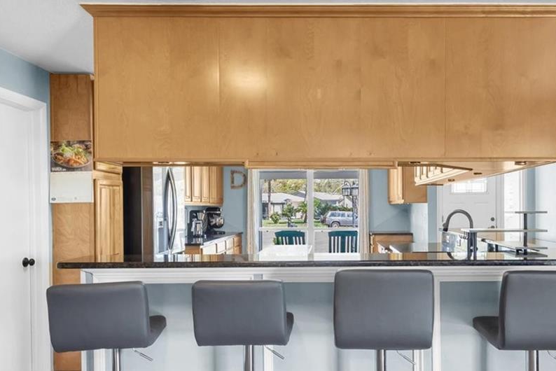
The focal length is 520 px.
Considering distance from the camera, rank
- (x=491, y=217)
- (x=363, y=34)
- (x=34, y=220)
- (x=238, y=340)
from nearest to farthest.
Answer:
(x=238, y=340) < (x=363, y=34) < (x=34, y=220) < (x=491, y=217)

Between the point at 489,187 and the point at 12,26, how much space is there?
19.4ft

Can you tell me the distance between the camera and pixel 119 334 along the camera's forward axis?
7.66 feet

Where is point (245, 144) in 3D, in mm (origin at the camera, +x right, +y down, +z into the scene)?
(-162, -217, 2890)

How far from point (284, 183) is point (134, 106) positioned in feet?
16.1

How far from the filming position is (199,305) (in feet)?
7.67

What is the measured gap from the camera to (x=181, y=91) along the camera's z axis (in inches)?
115

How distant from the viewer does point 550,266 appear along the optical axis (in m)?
2.44

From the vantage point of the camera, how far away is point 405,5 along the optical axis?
9.00ft

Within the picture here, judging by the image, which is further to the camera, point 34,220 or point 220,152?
point 34,220

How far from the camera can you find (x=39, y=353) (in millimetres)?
4150

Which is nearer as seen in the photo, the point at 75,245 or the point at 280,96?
the point at 280,96

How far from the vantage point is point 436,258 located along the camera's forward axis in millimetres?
2586

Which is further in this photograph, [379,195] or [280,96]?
[379,195]

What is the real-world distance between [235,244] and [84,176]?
11.8 ft

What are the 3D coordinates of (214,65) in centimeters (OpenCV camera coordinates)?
(-32, -64, 290)

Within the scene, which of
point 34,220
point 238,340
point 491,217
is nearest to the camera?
point 238,340

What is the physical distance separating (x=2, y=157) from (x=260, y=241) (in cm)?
445

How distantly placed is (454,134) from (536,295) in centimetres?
101

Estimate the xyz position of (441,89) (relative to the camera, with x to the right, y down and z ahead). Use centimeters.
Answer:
(89, -51, 276)

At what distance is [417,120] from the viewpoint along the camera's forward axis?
9.08ft

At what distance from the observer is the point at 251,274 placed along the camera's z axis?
2.67 meters

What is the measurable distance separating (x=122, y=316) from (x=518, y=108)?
2234 millimetres
